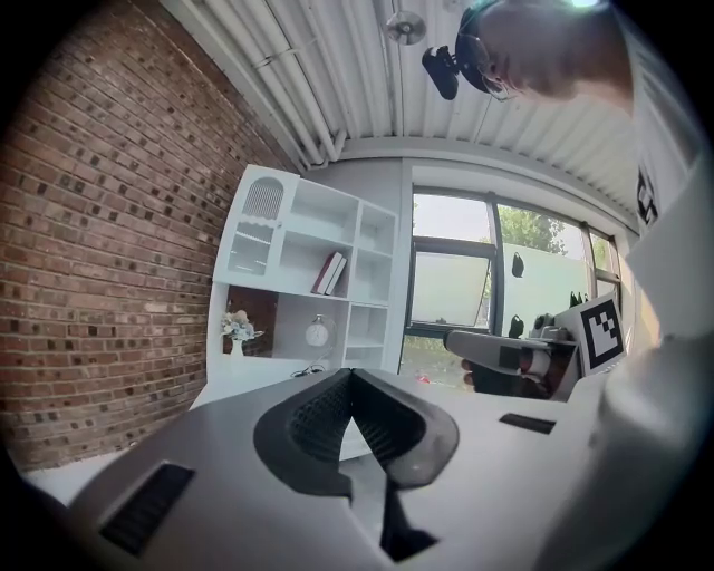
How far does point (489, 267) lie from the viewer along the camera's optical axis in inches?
58.43

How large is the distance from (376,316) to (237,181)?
1.336 m

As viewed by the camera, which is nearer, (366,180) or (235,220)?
(235,220)

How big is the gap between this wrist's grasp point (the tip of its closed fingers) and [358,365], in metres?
1.204

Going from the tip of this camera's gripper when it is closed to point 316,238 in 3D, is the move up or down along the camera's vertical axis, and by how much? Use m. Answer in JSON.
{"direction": "up", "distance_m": 0.312}

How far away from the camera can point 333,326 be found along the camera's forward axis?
1.072 metres

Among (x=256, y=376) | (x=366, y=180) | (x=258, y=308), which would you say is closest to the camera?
(x=256, y=376)

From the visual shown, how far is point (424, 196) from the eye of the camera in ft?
5.610

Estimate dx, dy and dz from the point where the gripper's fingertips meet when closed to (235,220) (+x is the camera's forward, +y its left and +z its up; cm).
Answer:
(58.0, 58.7, 36.9)

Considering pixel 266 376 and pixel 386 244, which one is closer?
pixel 266 376

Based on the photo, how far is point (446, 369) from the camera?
4.912 feet

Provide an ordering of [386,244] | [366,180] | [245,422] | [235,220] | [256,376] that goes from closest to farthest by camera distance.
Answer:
1. [245,422]
2. [235,220]
3. [256,376]
4. [386,244]
5. [366,180]

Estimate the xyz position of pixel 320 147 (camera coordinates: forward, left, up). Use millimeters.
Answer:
(1318, 326, 1301)

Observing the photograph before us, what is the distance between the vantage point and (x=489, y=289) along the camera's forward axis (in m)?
1.488

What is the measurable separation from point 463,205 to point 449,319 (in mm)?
1275

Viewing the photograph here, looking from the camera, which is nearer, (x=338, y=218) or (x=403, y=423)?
(x=403, y=423)

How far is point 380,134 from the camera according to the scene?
4.462ft

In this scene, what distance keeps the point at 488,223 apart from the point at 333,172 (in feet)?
5.821

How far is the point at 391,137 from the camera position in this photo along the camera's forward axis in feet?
4.458

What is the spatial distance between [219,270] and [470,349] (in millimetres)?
912

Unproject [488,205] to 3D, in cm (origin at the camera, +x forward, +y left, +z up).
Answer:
(149.9, -148.8, 89.1)

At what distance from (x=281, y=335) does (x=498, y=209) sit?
2591 millimetres

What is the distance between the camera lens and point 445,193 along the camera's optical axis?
63.84 inches

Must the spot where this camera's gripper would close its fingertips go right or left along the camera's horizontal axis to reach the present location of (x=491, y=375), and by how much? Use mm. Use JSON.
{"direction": "right", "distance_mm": 143}

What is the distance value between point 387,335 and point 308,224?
0.914m

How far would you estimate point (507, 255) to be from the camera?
55.49 inches

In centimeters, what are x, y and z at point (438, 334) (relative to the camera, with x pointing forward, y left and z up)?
(150.7, -81.4, -47.7)
